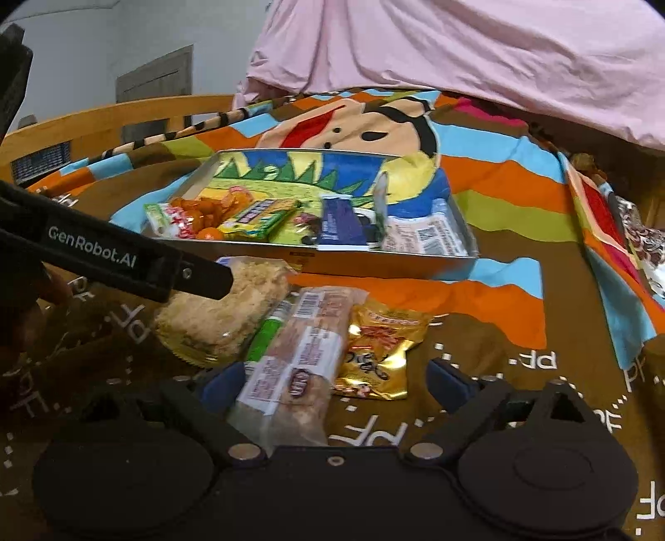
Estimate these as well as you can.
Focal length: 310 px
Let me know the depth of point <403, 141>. 479 mm.
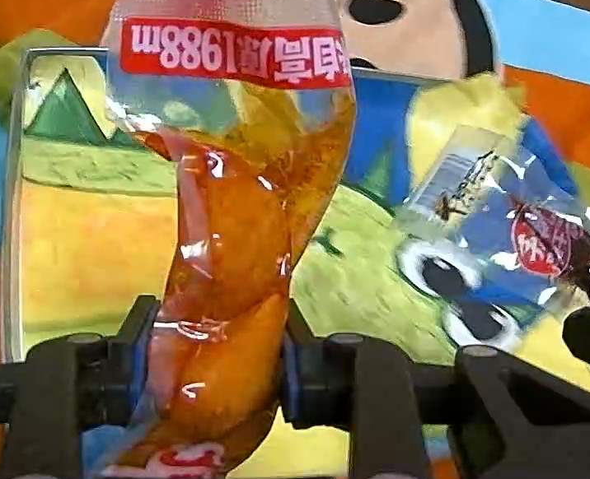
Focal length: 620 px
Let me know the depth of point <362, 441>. 76 mm.
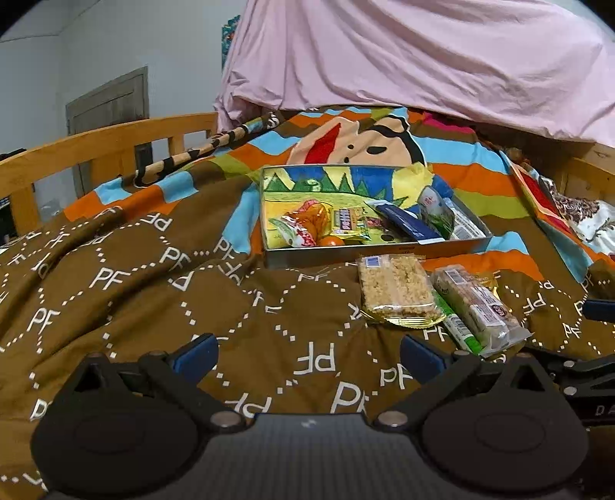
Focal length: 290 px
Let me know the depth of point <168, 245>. 275 mm.
